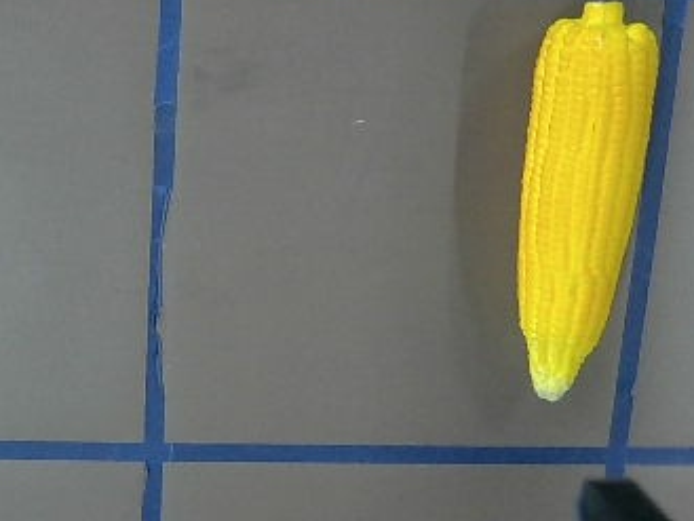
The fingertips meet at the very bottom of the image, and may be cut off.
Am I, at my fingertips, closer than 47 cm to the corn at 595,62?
yes
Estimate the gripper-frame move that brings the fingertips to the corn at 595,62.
right 15.1 cm, up 7.0 cm, forward 26.5 cm
